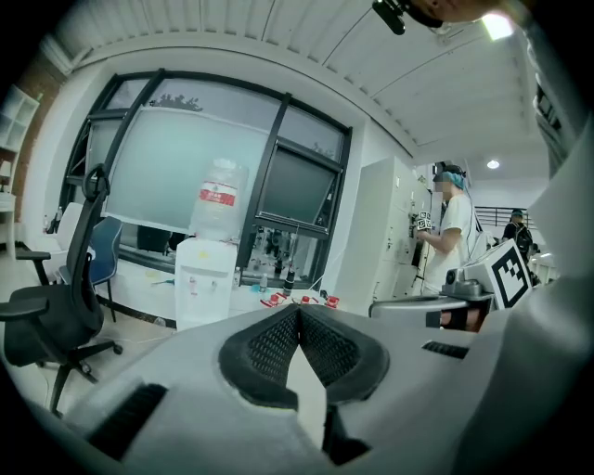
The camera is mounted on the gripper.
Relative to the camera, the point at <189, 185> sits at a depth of 110.6 centimeters.
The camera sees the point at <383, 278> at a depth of 102.3 centimeters.
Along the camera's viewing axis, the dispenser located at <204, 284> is 64.3 centimeters out.
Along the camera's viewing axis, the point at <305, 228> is 150.8 centimeters out.
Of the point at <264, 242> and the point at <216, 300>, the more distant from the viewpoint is the point at <264, 242>.
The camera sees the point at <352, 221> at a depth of 137.0 centimeters.
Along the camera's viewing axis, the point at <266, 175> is 128.9 centimeters out.
